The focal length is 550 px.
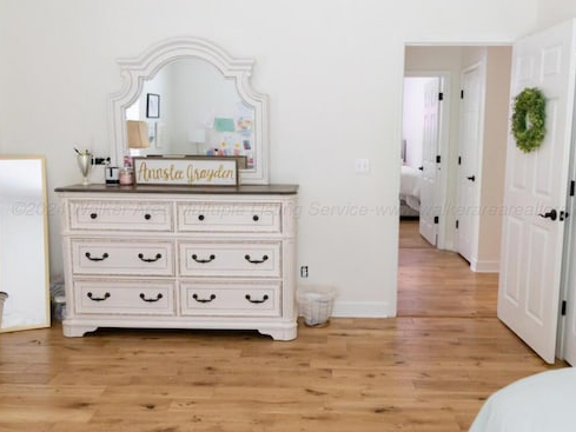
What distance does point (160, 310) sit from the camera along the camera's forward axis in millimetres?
3687

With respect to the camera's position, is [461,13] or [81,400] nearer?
[81,400]

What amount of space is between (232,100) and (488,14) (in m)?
1.88

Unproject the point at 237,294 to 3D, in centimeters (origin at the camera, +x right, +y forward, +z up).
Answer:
(-33, 363, -52)

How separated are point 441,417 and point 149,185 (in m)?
2.41

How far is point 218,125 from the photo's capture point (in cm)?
388

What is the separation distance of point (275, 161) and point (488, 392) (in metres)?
2.07

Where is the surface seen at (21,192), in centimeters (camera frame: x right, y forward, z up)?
(-186, 390, 17)

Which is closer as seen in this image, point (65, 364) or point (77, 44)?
point (65, 364)

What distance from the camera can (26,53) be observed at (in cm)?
397

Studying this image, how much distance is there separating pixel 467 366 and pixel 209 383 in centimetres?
151

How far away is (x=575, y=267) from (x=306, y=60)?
7.23 feet

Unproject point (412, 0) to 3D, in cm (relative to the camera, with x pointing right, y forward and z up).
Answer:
(87, 376, 150)

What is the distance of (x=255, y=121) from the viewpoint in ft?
12.7

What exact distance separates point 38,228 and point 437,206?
4.32 metres

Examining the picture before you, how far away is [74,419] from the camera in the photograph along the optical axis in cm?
267

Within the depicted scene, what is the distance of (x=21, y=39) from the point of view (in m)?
3.95

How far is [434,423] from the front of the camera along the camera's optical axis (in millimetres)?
2593

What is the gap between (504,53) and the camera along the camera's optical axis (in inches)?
198

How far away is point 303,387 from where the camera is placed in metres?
2.97

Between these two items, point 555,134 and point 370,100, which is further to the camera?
point 370,100
